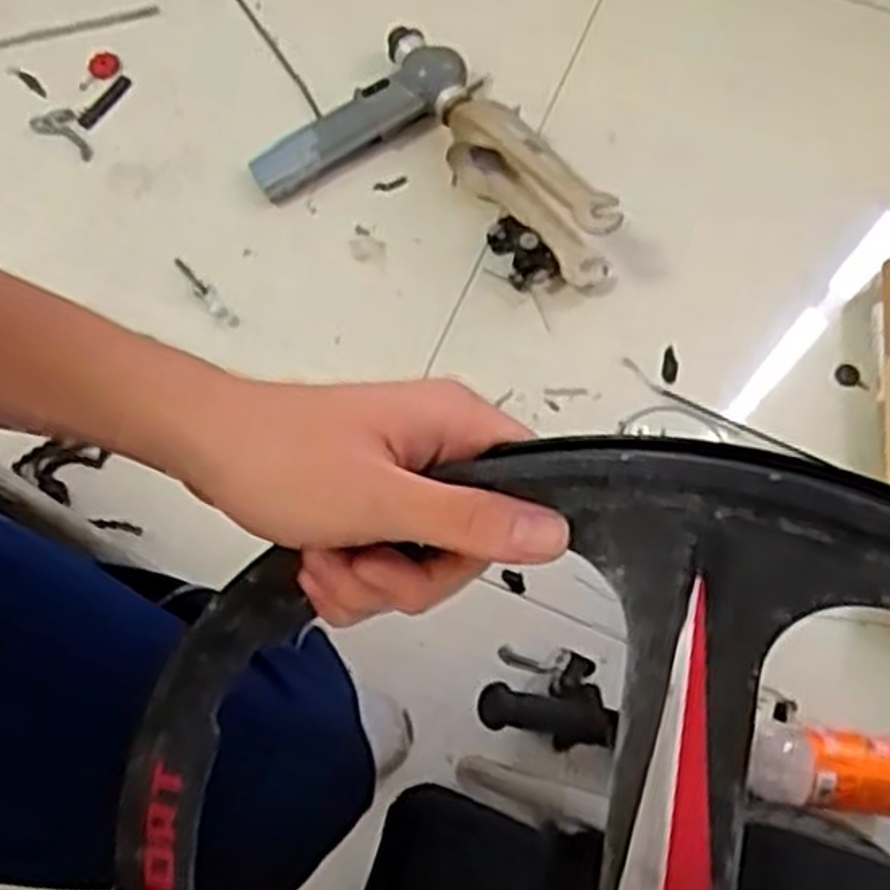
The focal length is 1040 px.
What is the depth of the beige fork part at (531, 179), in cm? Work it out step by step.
Opposite edges: (441, 113), (608, 265)
Real size ≈ 23.2 cm
Size in the image = √((608 - 441)² + (265 - 113)²) = 226 px
Distance = focal length · real size / size in the image = 1040 · 23.2 / 226 = 106.8 cm
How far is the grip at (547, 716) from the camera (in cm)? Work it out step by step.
Opposite edges: (477, 715), (617, 718)
Real size ≈ 11.7 cm
Size in the image = √((617 - 477)² + (718 - 715)²) = 140 px
Distance = focal length · real size / size in the image = 1040 · 11.7 / 140 = 86.9 cm
